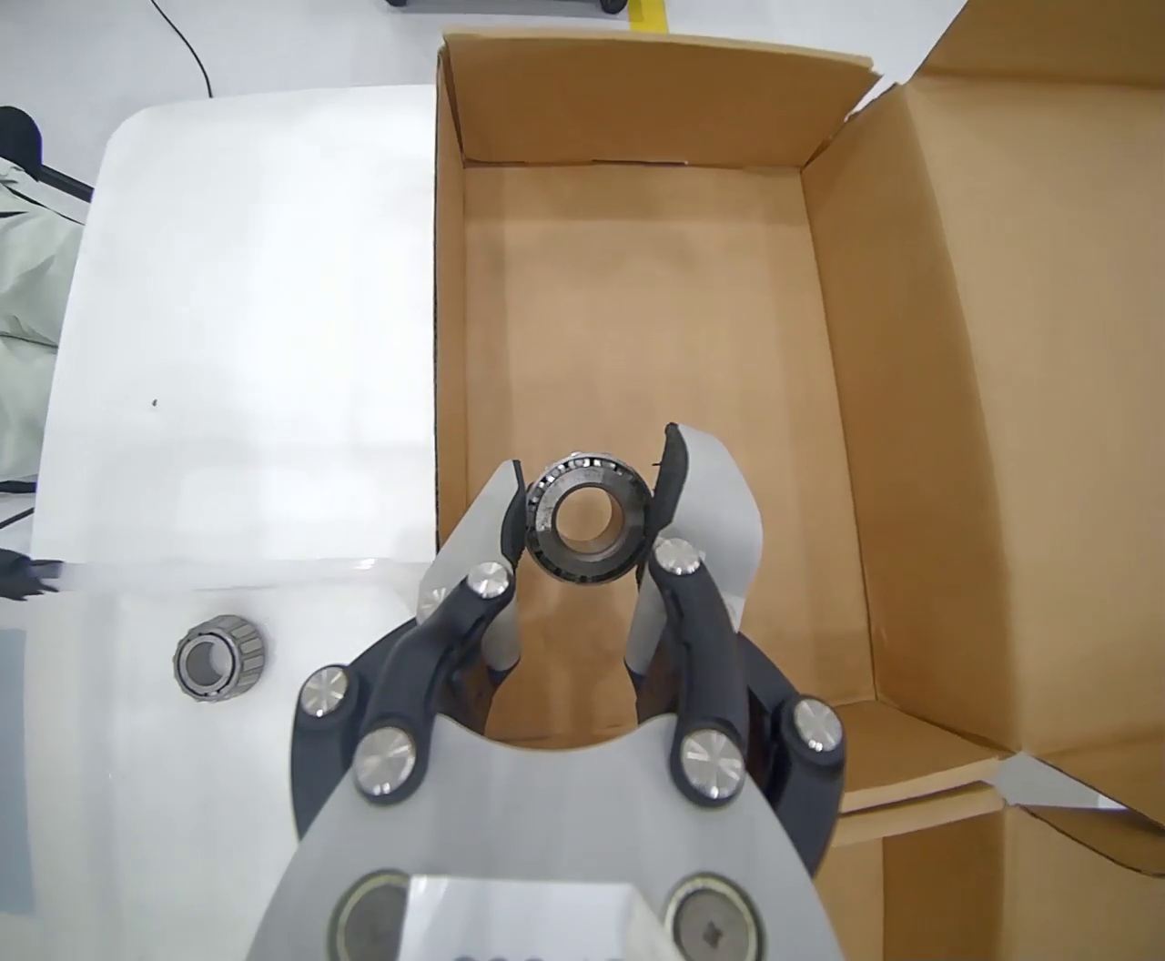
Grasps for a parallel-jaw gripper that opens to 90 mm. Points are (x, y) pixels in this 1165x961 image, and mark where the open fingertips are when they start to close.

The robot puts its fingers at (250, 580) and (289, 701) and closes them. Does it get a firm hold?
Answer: No

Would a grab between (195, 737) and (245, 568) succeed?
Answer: Yes

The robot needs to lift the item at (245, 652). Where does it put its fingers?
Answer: [[209, 595], [245, 717]]

